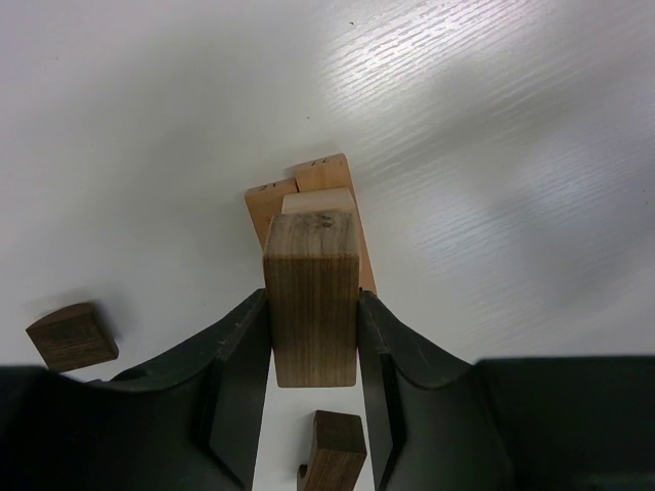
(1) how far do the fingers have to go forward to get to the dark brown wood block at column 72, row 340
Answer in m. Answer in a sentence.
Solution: Measured along the approach axis, the fingertips are short of the dark brown wood block at column 72, row 340 by 0.013 m.
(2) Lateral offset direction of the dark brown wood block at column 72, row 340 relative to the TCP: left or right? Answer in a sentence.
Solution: To center on the dark brown wood block at column 72, row 340, the arm must translate left.
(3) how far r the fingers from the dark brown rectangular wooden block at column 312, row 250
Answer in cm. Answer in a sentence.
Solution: The dark brown rectangular wooden block at column 312, row 250 lies roughly 3.3 cm from the fingertips.
